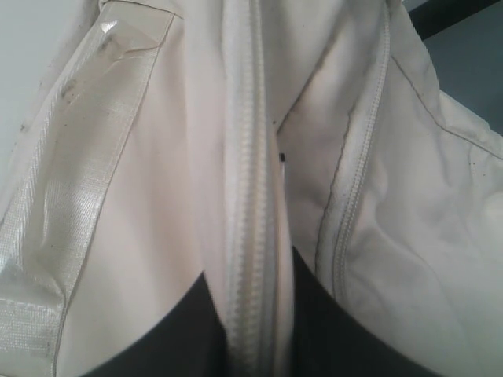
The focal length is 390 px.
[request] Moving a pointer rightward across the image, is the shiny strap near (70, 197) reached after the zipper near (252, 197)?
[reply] No.
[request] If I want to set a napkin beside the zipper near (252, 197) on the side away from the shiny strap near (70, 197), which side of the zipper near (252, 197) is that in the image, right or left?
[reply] Right.
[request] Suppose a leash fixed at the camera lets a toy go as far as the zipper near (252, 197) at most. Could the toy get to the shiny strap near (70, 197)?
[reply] No.
